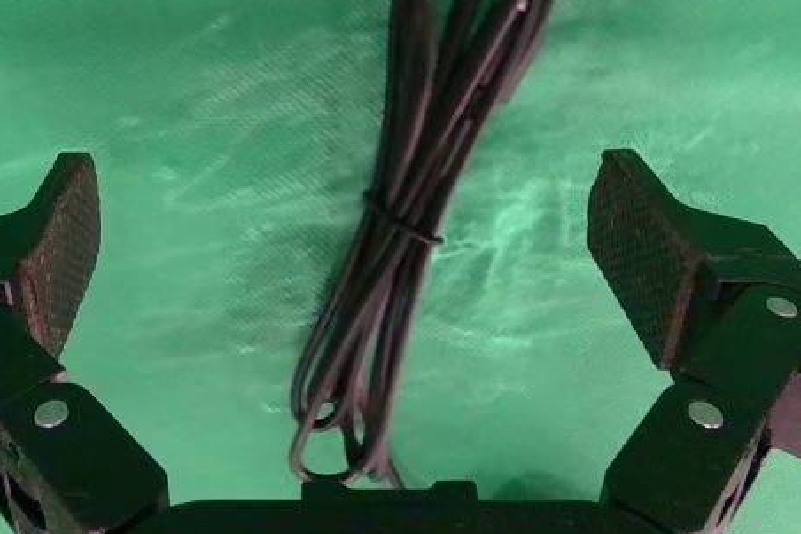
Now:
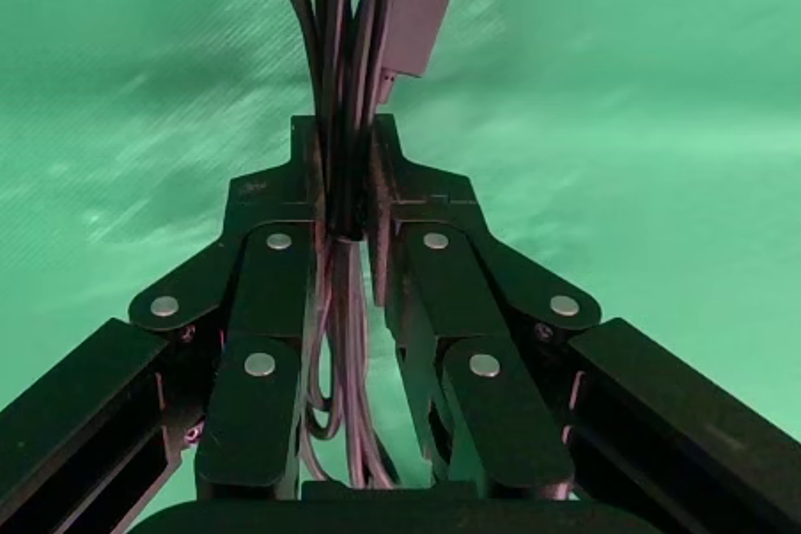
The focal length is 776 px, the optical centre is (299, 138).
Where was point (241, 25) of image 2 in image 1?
out of view
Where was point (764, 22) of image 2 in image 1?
out of view
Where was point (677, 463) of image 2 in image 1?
on the gripper
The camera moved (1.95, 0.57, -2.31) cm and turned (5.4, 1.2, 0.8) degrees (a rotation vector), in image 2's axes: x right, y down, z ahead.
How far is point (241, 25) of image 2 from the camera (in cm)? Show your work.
Same point in image 1: out of view, so can't triangulate
Depth ~ 19.8 cm
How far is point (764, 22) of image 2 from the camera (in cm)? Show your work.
Same point in image 1: out of view, so can't triangulate
Depth ~ 21.2 cm
